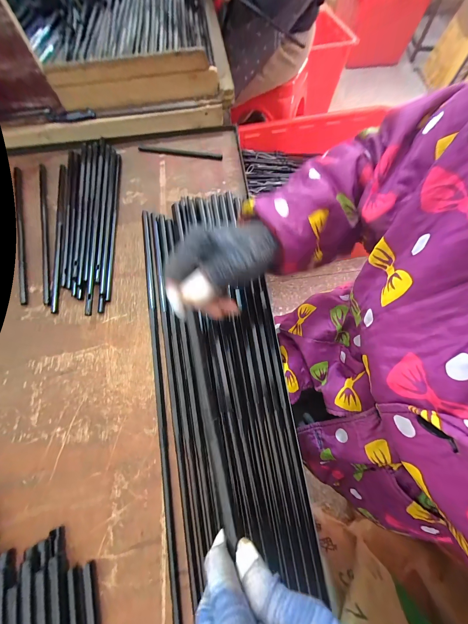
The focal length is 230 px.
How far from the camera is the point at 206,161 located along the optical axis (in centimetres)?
47.4

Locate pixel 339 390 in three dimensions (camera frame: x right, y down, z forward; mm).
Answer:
(135, 101, 296)

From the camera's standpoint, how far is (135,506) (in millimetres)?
252

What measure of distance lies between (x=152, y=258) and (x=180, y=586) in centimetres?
39.7

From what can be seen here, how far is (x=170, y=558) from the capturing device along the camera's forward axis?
0.232 meters

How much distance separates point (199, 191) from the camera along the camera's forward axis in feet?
1.449

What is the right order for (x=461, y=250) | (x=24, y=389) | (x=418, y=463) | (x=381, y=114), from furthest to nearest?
1. (x=381, y=114)
2. (x=24, y=389)
3. (x=418, y=463)
4. (x=461, y=250)

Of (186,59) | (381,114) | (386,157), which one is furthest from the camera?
(381,114)

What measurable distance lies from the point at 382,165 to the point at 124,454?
42.1 cm

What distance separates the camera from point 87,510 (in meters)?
0.253

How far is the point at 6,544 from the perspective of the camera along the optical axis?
24.1 cm

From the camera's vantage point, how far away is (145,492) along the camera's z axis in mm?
256

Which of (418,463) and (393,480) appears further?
(393,480)

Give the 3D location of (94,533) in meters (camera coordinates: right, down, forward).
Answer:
(-0.148, 0.234, 0.244)

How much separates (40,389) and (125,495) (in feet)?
0.585

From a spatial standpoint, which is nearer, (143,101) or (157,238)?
(157,238)

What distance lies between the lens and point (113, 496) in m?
0.255

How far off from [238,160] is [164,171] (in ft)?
0.505

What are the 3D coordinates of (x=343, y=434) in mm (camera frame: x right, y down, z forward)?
(147, 165, 310)

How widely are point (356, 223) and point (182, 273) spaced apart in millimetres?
206

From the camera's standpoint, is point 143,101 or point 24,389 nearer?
point 24,389

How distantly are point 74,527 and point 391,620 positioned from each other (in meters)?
0.479

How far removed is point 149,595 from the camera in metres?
0.222
